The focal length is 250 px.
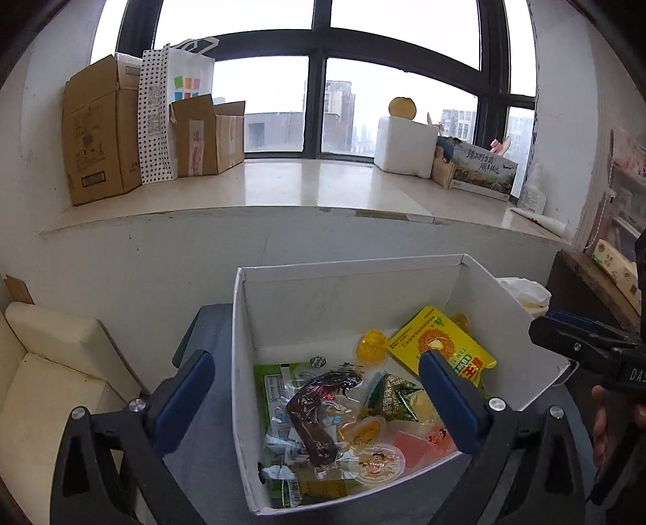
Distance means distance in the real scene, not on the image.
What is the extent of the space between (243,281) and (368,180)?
44.5 centimetres

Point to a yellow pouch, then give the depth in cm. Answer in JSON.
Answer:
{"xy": [424, 331], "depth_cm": 28.2}

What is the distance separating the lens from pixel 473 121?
742 millimetres

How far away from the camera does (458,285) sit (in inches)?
12.06

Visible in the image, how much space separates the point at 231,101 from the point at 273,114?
0.168m

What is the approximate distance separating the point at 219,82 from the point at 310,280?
86.2 centimetres

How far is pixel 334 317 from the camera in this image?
0.289 metres

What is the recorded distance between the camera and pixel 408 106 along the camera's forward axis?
60.2 centimetres

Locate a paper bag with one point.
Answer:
(190,81)

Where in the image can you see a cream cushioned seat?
[49, 364]

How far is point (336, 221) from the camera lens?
1.215 ft

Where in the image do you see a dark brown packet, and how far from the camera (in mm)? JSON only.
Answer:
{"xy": [315, 412], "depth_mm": 190}

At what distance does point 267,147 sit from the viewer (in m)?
0.800

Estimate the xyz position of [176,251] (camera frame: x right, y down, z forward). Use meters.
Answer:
(-0.243, -0.047, 0.371)

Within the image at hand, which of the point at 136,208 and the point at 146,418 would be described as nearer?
the point at 146,418

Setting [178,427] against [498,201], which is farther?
[498,201]

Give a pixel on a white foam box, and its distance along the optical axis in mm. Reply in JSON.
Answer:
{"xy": [404, 145], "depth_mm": 633}

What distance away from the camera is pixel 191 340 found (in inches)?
11.85

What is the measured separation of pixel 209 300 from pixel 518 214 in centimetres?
84.7

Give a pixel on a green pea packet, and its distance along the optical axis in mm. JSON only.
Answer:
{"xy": [388, 396], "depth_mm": 213}

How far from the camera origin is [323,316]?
284mm

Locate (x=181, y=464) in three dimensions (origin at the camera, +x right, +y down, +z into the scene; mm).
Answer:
(-133, 179, 161)

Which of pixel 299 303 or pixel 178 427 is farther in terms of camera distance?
pixel 299 303
